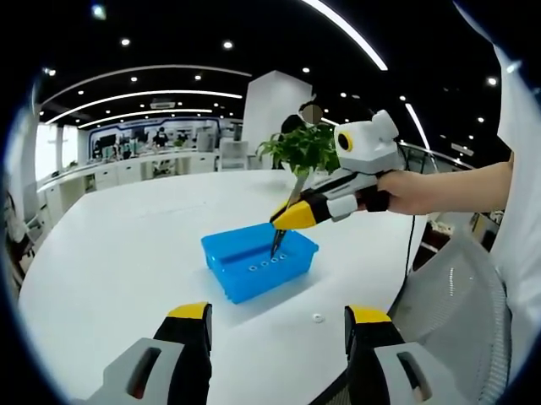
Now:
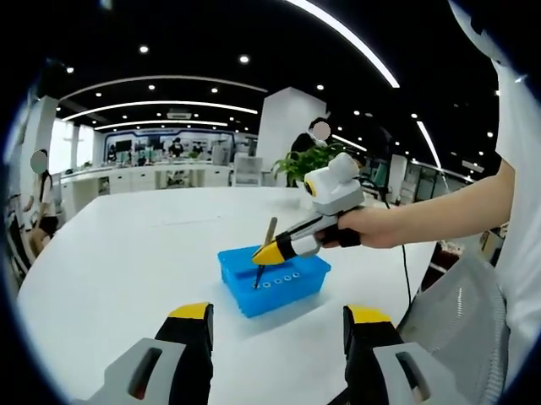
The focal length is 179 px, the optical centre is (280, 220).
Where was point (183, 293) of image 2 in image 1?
[169, 282]
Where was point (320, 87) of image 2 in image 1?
[306, 70]
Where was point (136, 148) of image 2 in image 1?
[121, 142]
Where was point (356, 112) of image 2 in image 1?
[342, 94]
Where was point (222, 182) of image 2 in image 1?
[208, 168]
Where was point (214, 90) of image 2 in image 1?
[197, 77]
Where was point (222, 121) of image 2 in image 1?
[206, 107]
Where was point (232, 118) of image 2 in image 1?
[216, 104]
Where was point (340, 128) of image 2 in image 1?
[326, 110]
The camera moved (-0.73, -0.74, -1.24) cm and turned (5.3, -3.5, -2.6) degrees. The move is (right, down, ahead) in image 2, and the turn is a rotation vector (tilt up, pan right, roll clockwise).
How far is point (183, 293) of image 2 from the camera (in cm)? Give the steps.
Match in image 1: (169, 282)
Lens distortion: too large to triangulate
Depth ≈ 24.7 cm
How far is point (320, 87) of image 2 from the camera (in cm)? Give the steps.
Match in image 1: (306, 70)
Lens distortion: too large to triangulate
Depth ≈ 266.8 cm
